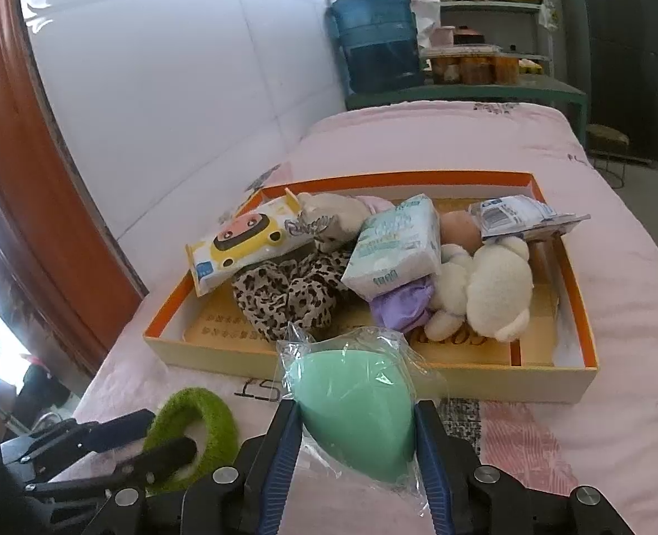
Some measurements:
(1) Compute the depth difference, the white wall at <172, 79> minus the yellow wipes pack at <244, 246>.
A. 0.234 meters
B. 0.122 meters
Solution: B. 0.122 meters
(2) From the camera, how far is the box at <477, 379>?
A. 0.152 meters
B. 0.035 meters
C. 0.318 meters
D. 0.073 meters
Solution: A. 0.152 meters
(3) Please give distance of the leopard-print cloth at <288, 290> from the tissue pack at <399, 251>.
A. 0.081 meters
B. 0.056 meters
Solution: A. 0.081 meters
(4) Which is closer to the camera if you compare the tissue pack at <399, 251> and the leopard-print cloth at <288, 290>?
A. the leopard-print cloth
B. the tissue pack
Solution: B. the tissue pack
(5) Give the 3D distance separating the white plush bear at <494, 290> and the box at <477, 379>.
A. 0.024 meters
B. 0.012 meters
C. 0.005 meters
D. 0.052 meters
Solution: D. 0.052 meters
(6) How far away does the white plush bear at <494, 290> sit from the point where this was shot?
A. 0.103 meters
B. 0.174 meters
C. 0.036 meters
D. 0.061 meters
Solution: B. 0.174 meters
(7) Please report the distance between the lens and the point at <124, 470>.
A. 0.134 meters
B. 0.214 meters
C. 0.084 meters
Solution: A. 0.134 meters
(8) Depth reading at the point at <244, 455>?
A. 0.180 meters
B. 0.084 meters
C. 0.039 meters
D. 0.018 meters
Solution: B. 0.084 meters
